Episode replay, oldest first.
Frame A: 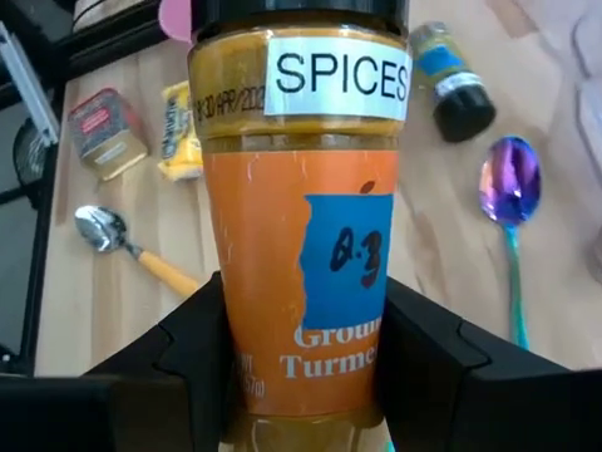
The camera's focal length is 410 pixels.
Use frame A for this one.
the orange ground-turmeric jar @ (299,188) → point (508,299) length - 281 mm
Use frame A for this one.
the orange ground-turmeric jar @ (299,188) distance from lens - 70 mm
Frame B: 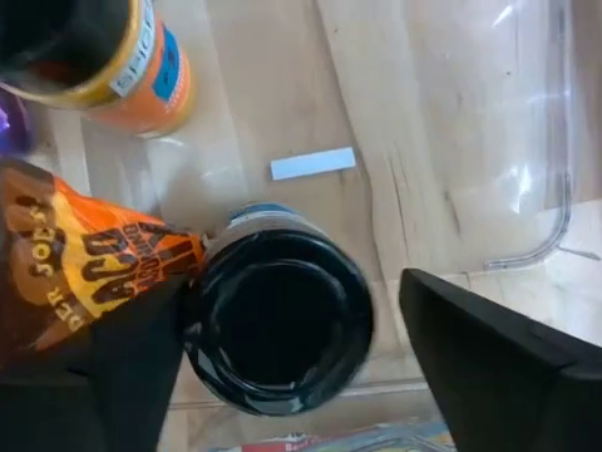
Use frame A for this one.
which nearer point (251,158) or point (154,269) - point (251,158)
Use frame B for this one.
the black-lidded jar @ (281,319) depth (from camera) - 92 mm
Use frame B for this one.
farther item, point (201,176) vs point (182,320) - point (201,176)
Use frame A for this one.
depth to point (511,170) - 313 mm
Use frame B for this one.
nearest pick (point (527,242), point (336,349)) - point (336,349)
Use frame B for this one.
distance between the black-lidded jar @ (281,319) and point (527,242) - 161 mm
